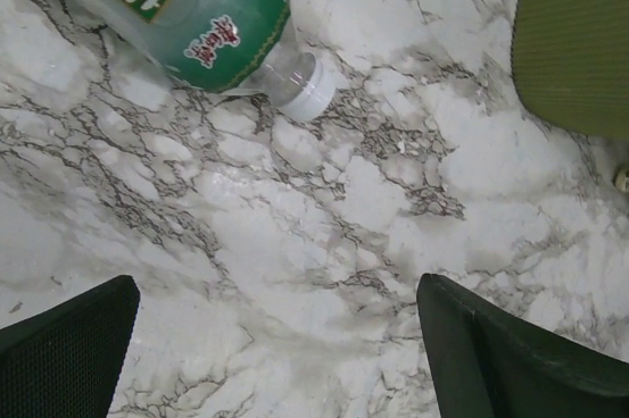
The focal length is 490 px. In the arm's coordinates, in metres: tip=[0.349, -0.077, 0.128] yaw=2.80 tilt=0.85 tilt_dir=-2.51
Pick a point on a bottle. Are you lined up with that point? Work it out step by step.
Bottle: pixel (190, 0)
Spot straight below the gripper: (153, 220)
Gap right in the picture ≈ -0.001 m
Gap up in the picture ≈ 0.092 m
Picture right, in the arm's axes = (cos(yaw), sin(yaw)) = (cos(2.80), sin(2.80)) = (-0.942, 0.335)
Picture up, in the arm's axes = (-sin(yaw), cos(yaw)) = (-0.335, -0.942)
Move = gap right × picture right + gap up × picture up = -0.001 × (-0.942, 0.335) + 0.092 × (-0.335, -0.942) = (-0.030, -0.087) m
Target = tip + move = (0.349, -0.077) + (-0.030, -0.087) = (0.319, -0.164) m
Length of the move = √((-0.030)² + (-0.087)²) = 0.092 m
Lined up (within 0.02 m)? 0.092 ≥ 0.02, so no
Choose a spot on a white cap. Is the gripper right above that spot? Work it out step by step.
White cap: pixel (307, 106)
Spot straight below the gripper: (153, 220)
Gap right in the picture ≈ 0.062 m
Gap up in the picture ≈ 0.056 m
Picture right, in the arm's axes = (cos(yaw), sin(yaw)) = (cos(2.80), sin(2.80)) = (-0.942, 0.335)
Picture up, in the arm's axes = (-sin(yaw), cos(yaw)) = (-0.335, -0.942)
Move = gap right × picture right + gap up × picture up = 0.062 × (-0.942, 0.335) + 0.056 × (-0.335, -0.942) = (-0.077, -0.032) m
Target = tip + move = (0.349, -0.077) + (-0.077, -0.032) = (0.272, -0.109) m
Length of the move = √((-0.077)² + (-0.032)²) = 0.083 m
Lined up (within 0.02 m)? 0.083 ≥ 0.02, so no
